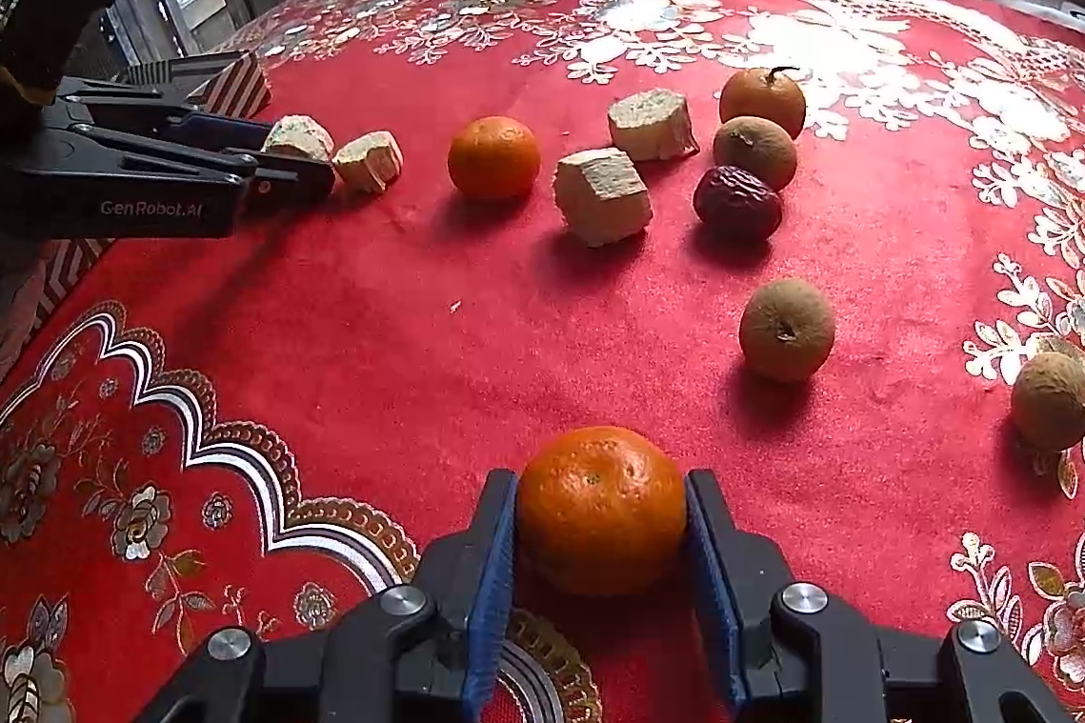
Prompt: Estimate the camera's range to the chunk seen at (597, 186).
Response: 164 millimeters, roughly.

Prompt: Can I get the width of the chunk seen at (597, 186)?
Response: It's about 26 millimeters across.

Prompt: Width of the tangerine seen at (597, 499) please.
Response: Somewhere near 31 millimeters.

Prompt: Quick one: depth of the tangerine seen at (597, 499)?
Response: Looks like 102 millimeters.

